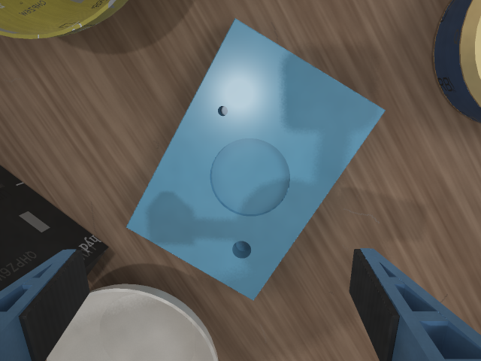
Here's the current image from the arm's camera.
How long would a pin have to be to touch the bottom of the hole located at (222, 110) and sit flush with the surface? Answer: 0.8 cm
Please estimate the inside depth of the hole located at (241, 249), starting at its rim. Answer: 1.0 cm
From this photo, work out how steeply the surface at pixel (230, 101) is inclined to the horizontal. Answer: 0°
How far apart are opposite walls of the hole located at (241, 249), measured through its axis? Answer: 1.1 cm
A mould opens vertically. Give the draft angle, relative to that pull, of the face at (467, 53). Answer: 45°
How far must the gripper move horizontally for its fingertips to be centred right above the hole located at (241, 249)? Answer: 2.9 cm
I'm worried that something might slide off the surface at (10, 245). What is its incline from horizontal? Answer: 90°
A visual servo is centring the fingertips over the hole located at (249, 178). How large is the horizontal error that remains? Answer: 1.5 cm
